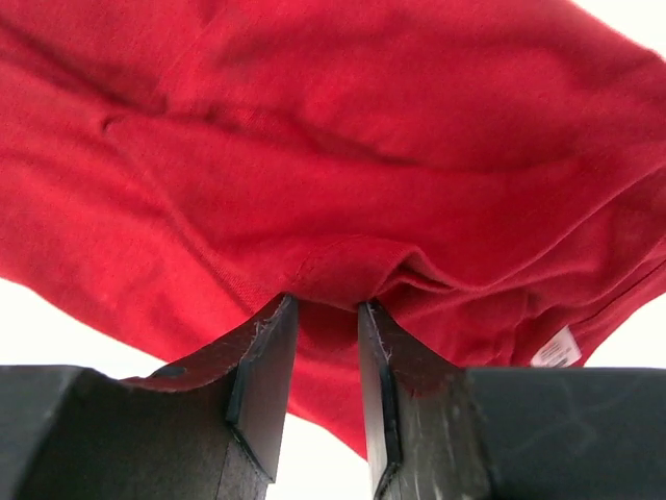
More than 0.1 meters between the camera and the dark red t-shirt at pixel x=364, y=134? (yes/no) yes
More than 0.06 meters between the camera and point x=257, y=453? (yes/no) yes
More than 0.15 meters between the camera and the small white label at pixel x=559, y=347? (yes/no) yes
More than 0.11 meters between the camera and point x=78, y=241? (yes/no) yes
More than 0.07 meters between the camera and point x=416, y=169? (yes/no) yes
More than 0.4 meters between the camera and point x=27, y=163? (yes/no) no
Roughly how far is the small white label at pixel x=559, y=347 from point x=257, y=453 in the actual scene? 0.178 meters
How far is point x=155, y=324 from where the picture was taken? 0.191 meters
